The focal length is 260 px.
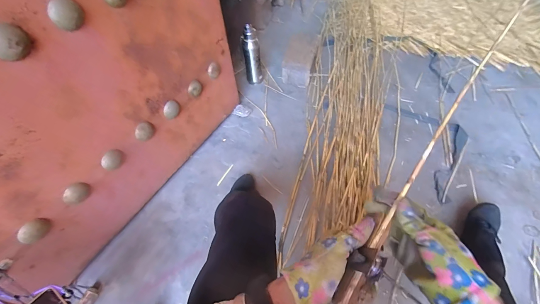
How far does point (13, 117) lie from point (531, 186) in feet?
4.861

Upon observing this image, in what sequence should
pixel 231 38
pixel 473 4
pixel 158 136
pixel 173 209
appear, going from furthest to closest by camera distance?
pixel 473 4
pixel 231 38
pixel 173 209
pixel 158 136

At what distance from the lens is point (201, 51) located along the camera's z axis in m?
0.860

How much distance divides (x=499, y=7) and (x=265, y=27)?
1501 millimetres

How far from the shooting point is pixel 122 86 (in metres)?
0.687

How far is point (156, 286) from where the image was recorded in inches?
31.28

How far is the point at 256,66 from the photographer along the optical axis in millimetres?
1254

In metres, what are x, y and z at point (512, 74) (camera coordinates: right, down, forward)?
(1.205, -0.382, 1.278)

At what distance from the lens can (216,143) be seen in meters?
1.111

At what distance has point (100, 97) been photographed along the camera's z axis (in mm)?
646

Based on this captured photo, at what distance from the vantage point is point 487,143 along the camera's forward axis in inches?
40.49

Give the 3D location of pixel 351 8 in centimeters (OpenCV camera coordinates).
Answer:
(53.0, -92.9, 167.5)

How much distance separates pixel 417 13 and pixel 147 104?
175.1 cm

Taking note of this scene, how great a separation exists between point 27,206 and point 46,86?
0.925 ft

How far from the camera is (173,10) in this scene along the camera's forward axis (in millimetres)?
715

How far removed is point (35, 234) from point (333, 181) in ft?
2.807

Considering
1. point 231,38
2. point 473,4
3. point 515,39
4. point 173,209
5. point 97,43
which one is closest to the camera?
point 97,43

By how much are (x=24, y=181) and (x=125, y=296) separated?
434 mm

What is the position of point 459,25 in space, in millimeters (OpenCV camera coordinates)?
(1118, -742, 1518)

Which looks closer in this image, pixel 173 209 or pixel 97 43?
pixel 97 43

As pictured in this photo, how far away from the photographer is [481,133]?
3.472 feet

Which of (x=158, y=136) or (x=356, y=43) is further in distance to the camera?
(x=356, y=43)

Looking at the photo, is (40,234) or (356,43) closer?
(40,234)
